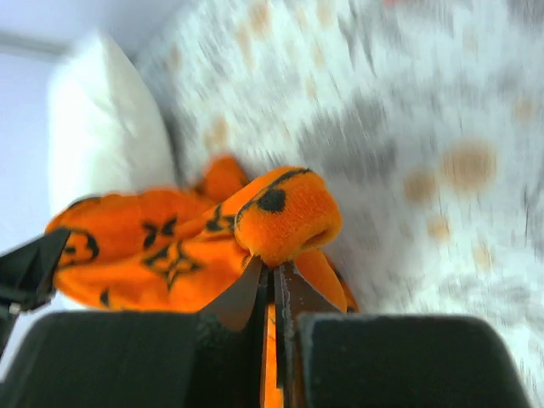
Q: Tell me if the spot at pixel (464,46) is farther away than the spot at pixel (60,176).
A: No.
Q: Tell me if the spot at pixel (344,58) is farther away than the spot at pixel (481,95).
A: Yes.
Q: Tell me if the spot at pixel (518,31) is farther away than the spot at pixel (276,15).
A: No.
